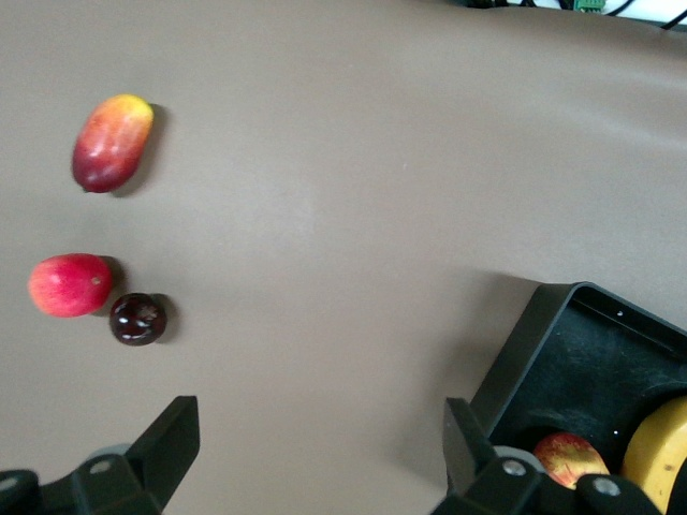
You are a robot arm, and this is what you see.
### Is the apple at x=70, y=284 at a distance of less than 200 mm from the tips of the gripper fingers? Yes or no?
No.

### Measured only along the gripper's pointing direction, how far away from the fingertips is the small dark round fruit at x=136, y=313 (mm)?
292

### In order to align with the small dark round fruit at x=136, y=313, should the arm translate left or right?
left

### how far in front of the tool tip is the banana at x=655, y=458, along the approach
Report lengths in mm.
223

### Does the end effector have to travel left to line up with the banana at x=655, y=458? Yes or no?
No.

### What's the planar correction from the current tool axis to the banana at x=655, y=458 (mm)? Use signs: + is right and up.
(308, -148)

